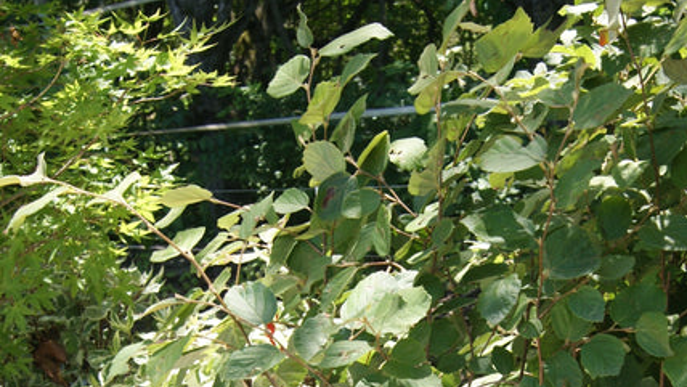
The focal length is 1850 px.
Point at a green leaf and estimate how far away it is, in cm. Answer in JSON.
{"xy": [387, 304], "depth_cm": 196.0}
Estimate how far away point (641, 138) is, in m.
2.162
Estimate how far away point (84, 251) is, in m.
3.411
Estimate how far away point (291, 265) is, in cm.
220.7
